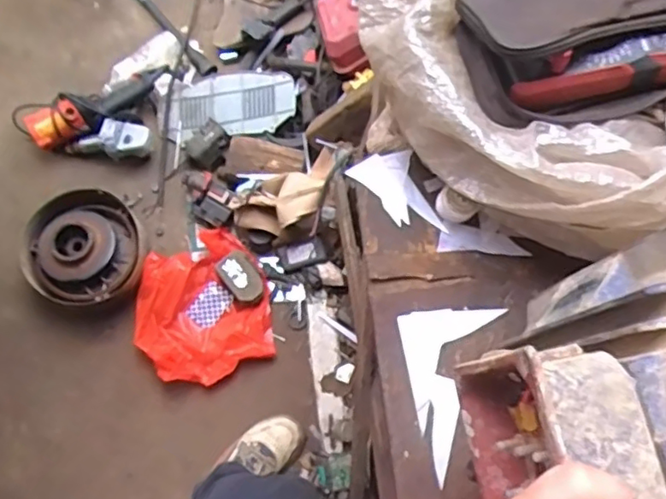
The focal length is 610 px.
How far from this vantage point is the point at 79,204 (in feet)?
4.289

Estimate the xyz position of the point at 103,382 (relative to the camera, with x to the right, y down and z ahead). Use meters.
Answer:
(-0.508, 0.295, 1.335)

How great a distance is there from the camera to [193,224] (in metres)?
1.382

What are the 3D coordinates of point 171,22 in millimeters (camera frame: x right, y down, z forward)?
(-383, -538, 1434)

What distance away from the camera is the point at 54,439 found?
1314 mm

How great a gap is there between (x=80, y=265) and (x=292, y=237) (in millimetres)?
447

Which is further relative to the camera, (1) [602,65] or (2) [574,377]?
(1) [602,65]

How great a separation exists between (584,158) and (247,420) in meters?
1.013

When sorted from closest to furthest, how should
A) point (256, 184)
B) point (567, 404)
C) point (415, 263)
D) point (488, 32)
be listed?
1. point (567, 404)
2. point (488, 32)
3. point (415, 263)
4. point (256, 184)

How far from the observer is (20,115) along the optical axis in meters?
1.311

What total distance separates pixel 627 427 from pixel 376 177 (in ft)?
1.146

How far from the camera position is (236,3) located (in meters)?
1.462

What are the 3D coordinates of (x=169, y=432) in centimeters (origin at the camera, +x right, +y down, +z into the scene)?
(-35.1, 39.4, 130.0)

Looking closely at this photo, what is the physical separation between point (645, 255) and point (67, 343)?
4.174ft

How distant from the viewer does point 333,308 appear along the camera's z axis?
1.367 m

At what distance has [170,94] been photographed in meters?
1.396

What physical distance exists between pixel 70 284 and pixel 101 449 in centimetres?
37.1

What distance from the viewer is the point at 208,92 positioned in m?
1.419

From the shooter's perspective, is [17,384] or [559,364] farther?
[17,384]

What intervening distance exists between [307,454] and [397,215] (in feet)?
2.899

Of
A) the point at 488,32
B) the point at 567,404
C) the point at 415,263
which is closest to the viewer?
the point at 567,404

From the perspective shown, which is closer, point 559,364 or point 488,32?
point 559,364

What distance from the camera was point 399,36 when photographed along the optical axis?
486 mm
